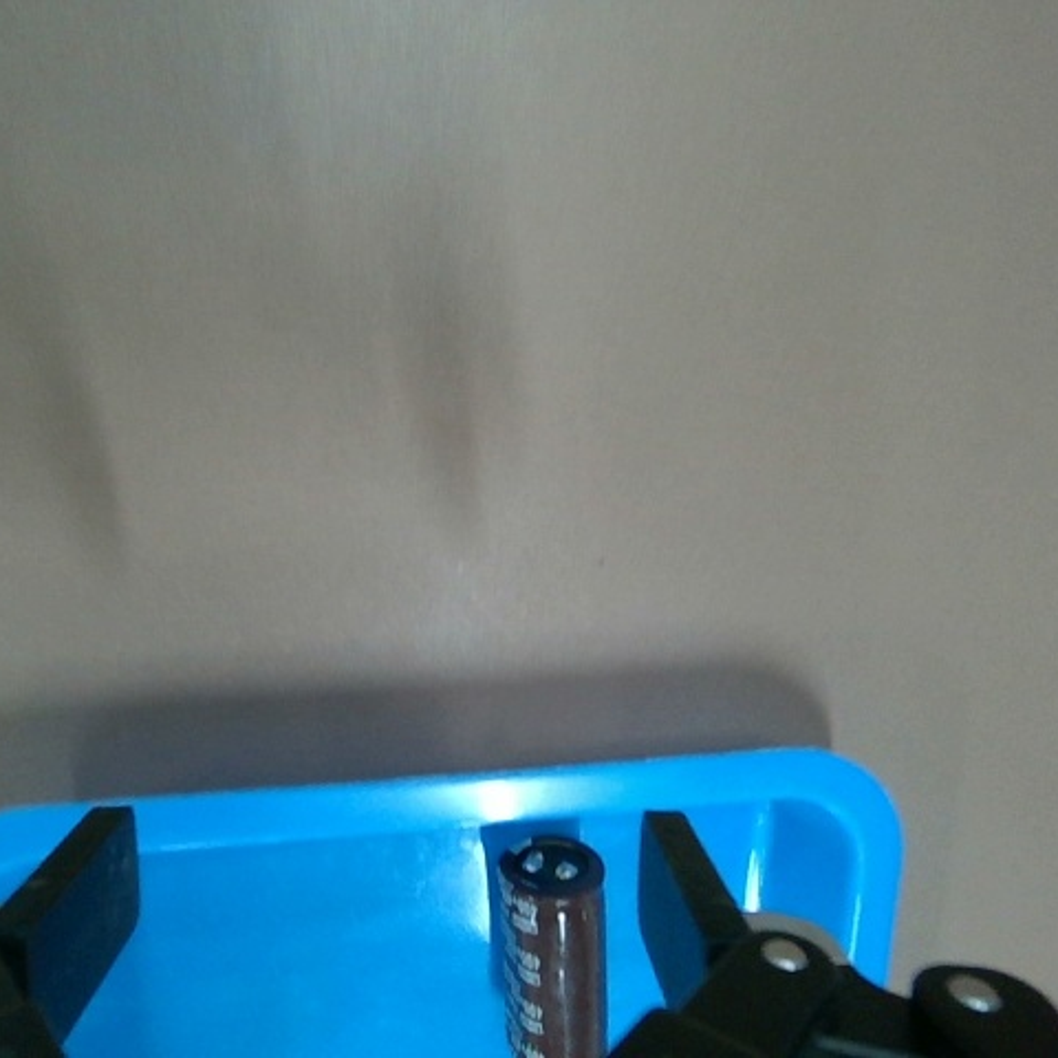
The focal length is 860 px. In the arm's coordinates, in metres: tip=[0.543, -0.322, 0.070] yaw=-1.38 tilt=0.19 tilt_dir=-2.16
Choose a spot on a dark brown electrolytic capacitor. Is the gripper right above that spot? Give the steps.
Dark brown electrolytic capacitor: pixel (554, 876)
Where the gripper would land: (367, 702)
Error right in the picture ≈ 0.049 m
Error up in the picture ≈ -0.048 m
Picture right, in the arm's axes = (cos(yaw), sin(yaw)) = (cos(-1.38), sin(-1.38)) = (0.190, -0.982)
Picture up, in the arm's axes = (-sin(yaw), cos(yaw)) = (0.982, 0.190)
Move = error right × picture right + error up × picture up = 0.049 × (0.190, -0.982) + (-0.048) × (0.982, 0.190) = (-0.038, -0.057) m
Target = tip + move = (0.543, -0.322) + (-0.038, -0.057) = (0.505, -0.379) m
Distance to move = √((-0.038)² + (-0.057)²) = 0.069 m
Lined up (within 0.02 m)? 0.069 ≥ 0.02, so no
